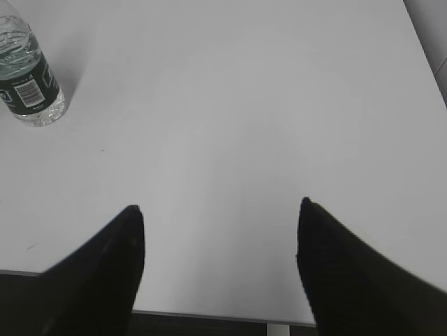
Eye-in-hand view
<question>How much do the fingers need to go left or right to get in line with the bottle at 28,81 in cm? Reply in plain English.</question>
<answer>About 19 cm left, I think.</answer>
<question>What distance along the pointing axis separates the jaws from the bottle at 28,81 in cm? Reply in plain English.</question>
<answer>That'd be 26 cm.</answer>
